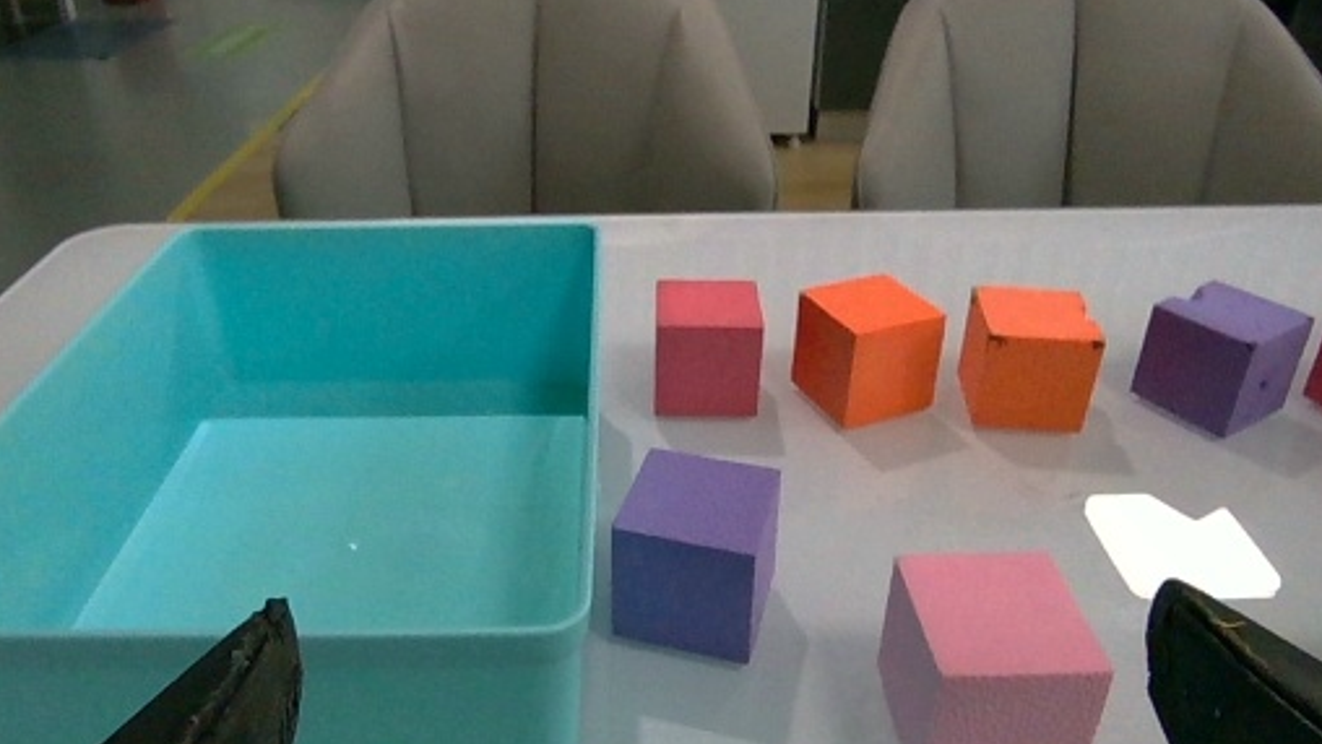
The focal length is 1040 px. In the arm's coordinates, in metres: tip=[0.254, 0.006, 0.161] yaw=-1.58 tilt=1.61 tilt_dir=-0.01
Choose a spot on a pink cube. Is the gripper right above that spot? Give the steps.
Pink cube: at (992, 667)
Spot straight below the gripper: below the picture
Gap right in the picture: about 0.128 m
Gap up in the picture: about 0.180 m
Picture right, in the arm's axes = (cos(yaw), sin(yaw)) = (cos(-1.58), sin(-1.58)) = (-0.009, -1.000)
Picture up, in the arm's axes = (-sin(yaw), cos(yaw)) = (1.000, -0.009)
Move = gap right * picture right + gap up * picture up = 0.128 * (-0.009, -1.000) + 0.180 * (1.000, -0.009) = (0.179, -0.130) m
New position = tip + move = (0.254, 0.006) + (0.179, -0.130) = (0.433, -0.124) m
Distance to move = sqrt(0.179^2 + (-0.130)^2) = 0.221 m
Lined up (within 0.02 m)? 0.221 >= 0.02, so no
